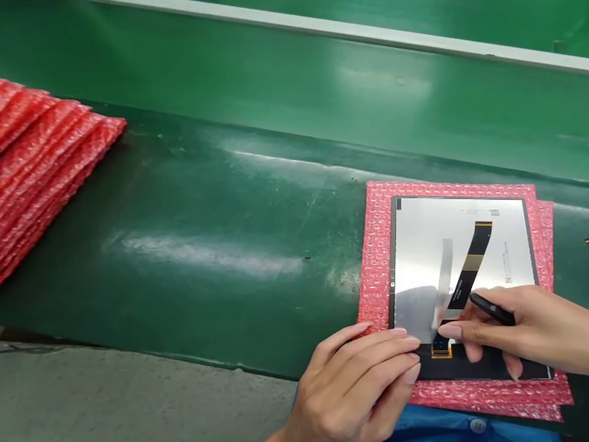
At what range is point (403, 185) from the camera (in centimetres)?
29.5

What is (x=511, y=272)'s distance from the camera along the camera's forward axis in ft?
0.697

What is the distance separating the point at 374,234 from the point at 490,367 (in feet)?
0.659

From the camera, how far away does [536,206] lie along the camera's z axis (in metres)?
0.236

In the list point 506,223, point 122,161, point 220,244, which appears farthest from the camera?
point 122,161

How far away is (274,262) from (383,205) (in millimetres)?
141

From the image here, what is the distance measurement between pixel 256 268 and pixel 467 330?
22.2 centimetres

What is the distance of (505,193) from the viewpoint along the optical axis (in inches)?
9.96

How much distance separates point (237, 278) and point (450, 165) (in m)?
0.298

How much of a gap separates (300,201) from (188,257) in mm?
140

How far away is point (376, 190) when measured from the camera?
0.301 meters

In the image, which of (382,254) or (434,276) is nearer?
(434,276)

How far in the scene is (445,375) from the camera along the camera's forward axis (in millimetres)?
198

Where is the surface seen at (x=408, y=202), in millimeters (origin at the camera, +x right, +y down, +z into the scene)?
(119, -29, 281)

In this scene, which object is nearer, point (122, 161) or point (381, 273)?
point (381, 273)

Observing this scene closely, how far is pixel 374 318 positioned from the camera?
0.241m

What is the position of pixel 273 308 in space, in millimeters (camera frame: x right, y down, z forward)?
(-21, 115, 289)

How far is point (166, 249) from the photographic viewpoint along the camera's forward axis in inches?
14.09

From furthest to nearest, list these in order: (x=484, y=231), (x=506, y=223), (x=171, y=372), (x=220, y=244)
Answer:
(x=171, y=372) → (x=220, y=244) → (x=506, y=223) → (x=484, y=231)

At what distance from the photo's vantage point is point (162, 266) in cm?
35.0

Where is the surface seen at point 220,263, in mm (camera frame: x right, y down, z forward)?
(-72, 60, 331)

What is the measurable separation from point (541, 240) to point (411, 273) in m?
0.152

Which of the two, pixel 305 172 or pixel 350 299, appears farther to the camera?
pixel 305 172
